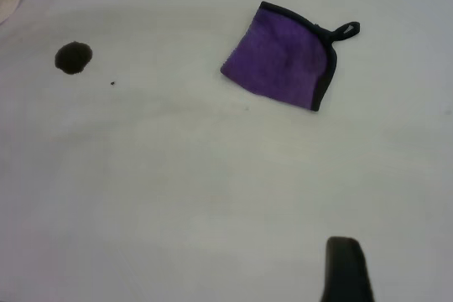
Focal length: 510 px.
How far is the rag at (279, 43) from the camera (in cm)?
59.8
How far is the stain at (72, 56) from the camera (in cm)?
62.7
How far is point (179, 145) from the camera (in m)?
0.534
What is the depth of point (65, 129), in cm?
54.1
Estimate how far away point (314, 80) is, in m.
0.574
